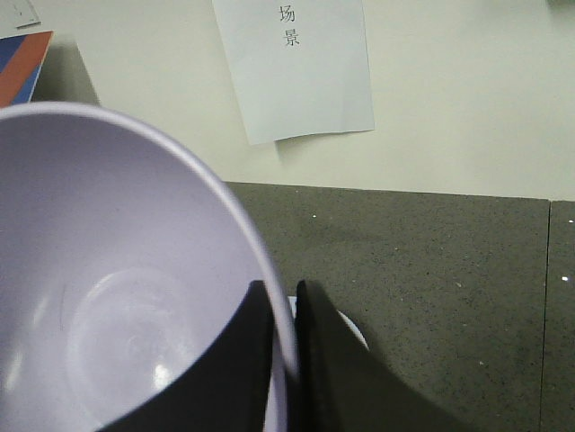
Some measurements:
1. Which is closer to the camera if you compare the spot at pixel (359, 265) and the spot at pixel (5, 229)?
The spot at pixel (5, 229) is nearer the lens.
2. Compute the depth of the spot at pixel (414, 76) in camera coordinates.
Estimated at 625 mm.
3. Camera distance of the spot at pixel (148, 398)?
It's roughly 152 mm from the lens.
4. Which one is less deep in the scene, the spot at pixel (206, 303) or the spot at pixel (382, 304)?
The spot at pixel (206, 303), by the look of it.
5. i need the depth for the spot at pixel (48, 242)
I'd say 154 mm.
